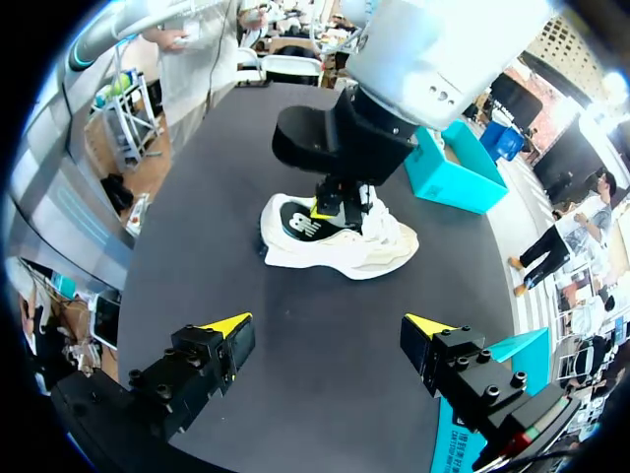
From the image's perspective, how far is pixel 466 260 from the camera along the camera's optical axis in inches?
17.71

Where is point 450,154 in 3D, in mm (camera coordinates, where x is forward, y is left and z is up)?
(662, -478, 347)

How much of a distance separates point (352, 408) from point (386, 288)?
230 mm

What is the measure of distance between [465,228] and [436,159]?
0.745 feet

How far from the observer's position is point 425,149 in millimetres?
453

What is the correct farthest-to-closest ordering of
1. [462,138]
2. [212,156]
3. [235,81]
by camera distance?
[235,81]
[462,138]
[212,156]

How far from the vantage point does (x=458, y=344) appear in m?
0.063

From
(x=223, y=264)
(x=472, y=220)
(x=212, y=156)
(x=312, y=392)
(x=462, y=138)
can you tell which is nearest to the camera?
(x=312, y=392)

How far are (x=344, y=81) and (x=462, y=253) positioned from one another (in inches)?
93.09

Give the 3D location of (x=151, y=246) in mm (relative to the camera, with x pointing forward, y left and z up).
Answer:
(304, 359, -9)

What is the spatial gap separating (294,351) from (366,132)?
30.9 centimetres

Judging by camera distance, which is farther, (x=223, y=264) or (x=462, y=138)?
(x=462, y=138)

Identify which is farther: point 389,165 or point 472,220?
point 472,220

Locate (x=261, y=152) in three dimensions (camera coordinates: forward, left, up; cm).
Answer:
(46.5, 16.9, 22.5)

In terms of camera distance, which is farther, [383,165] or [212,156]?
[212,156]

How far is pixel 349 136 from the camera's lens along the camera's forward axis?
0.144m

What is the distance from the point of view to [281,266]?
35.1 cm

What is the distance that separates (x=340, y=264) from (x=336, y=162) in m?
0.204

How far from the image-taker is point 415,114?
0.360ft

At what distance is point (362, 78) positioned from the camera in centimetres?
10.4

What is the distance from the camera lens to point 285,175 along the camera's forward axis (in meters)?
0.445

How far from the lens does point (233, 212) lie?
0.378 metres

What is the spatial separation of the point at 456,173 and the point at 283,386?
0.564 m
